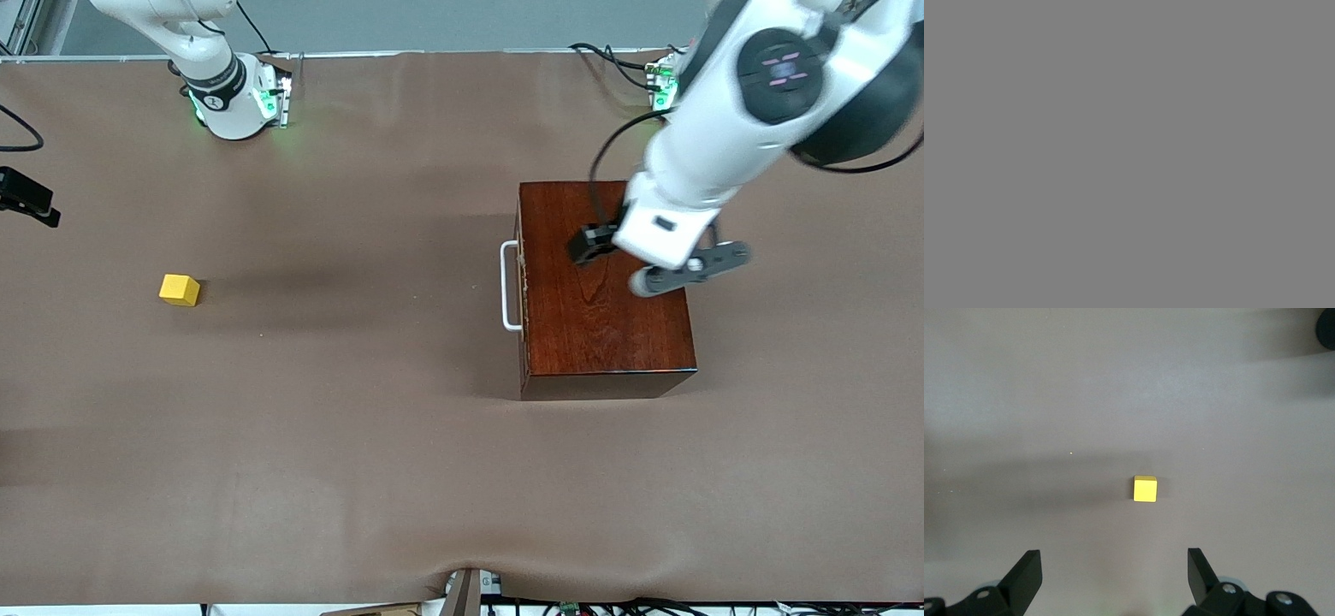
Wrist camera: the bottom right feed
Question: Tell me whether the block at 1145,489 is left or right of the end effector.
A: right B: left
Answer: A

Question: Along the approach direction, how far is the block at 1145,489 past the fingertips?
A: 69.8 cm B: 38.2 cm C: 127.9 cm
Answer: B

